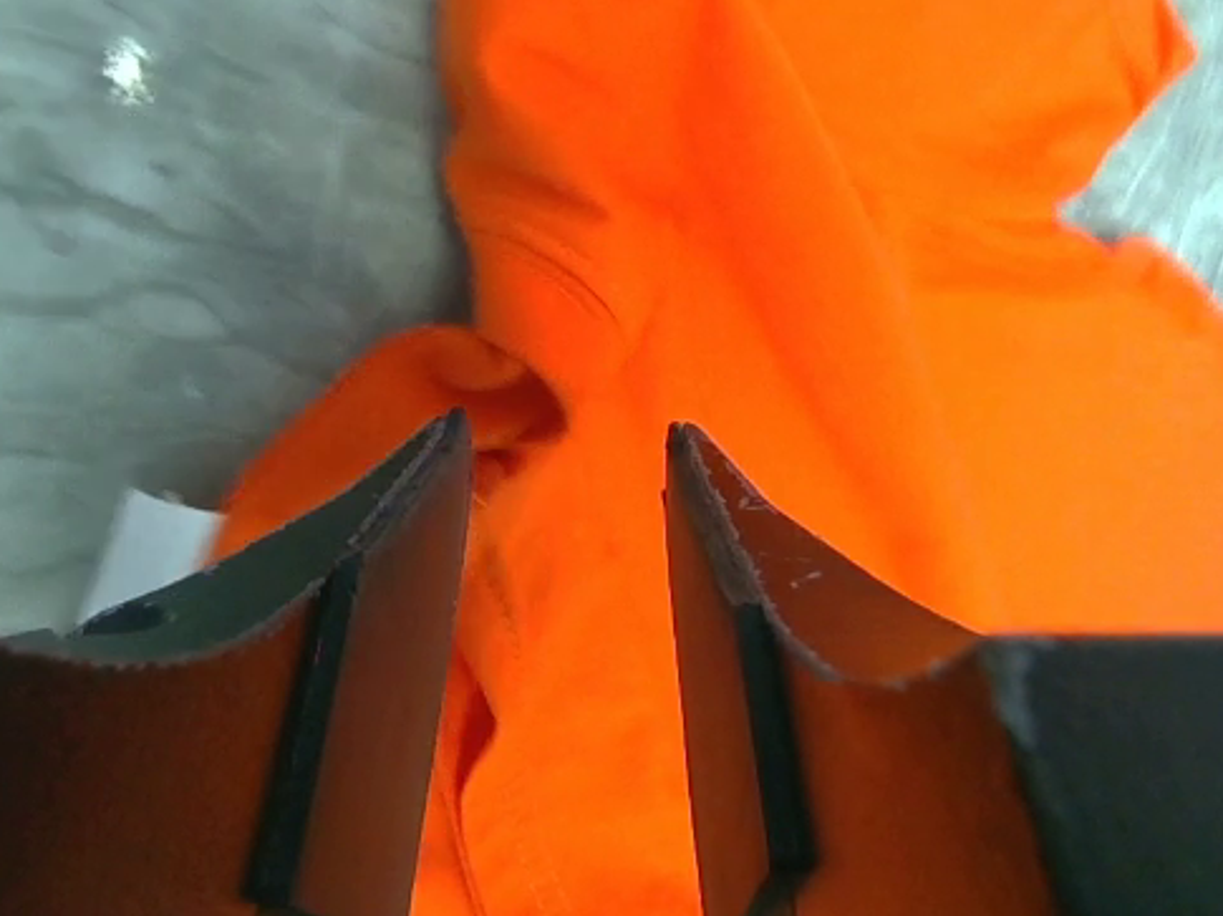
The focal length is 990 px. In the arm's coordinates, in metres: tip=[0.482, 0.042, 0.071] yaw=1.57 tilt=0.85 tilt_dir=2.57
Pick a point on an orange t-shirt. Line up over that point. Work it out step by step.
Orange t-shirt: pixel (805, 3)
Where the gripper would land: (463, 384)
Error right in the picture ≈ 0.086 m
Error up in the picture ≈ 0.074 m
Picture right, in the arm's axes = (cos(yaw), sin(yaw)) = (cos(1.57), sin(1.57)) = (0.001, 1.000)
Picture up, in the arm's axes = (-sin(yaw), cos(yaw)) = (-1.000, 0.001)
Move = error right * picture right + error up * picture up = 0.086 * (0.001, 1.000) + 0.074 * (-1.000, 0.001) = (-0.074, 0.086) m
Target = tip + move = (0.482, 0.042) + (-0.074, 0.086) = (0.408, 0.128) m
Distance to move = sqrt((-0.074)^2 + 0.086^2) = 0.113 m
Lined up already (within 0.02 m)? 0.113 >= 0.02, so no
